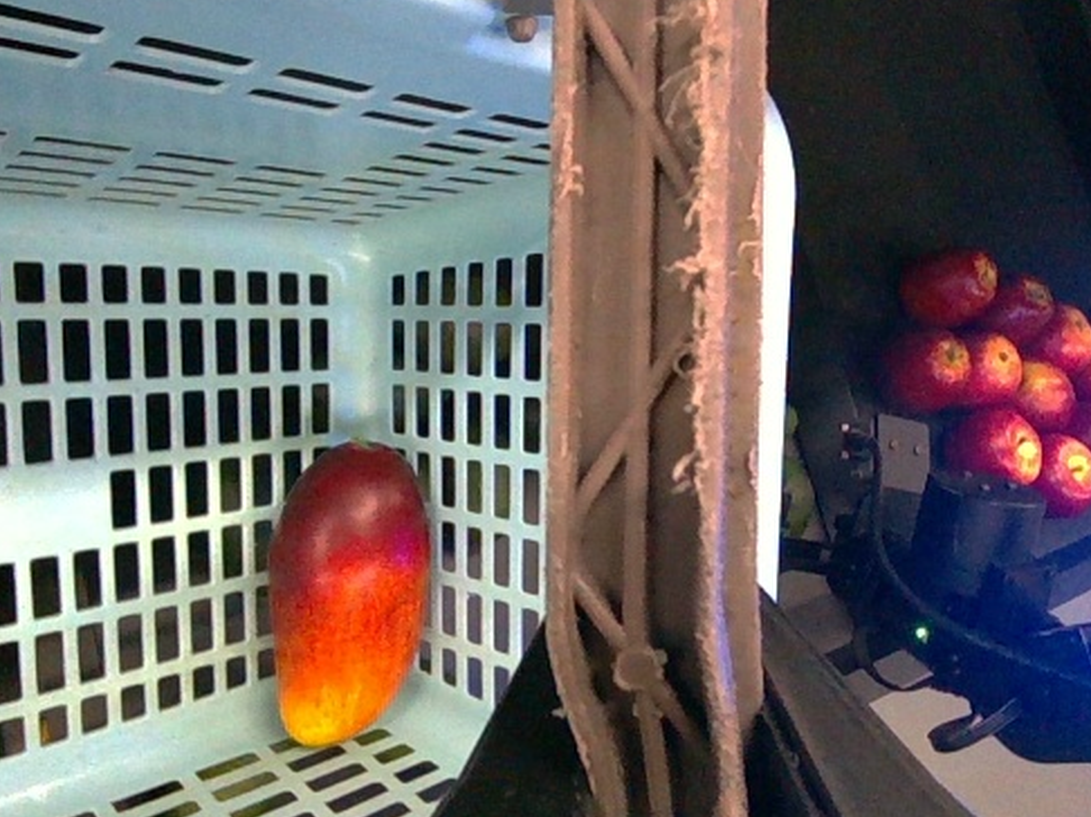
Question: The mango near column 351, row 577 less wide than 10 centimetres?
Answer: Yes

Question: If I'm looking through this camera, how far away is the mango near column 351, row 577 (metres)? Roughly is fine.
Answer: 0.33 metres or so.

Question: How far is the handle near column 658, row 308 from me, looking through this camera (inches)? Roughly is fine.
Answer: Maybe 3 inches.

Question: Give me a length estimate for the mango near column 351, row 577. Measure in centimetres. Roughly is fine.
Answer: 11 centimetres or so.

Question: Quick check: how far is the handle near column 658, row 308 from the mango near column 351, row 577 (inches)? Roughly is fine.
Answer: Around 11 inches, point to point.

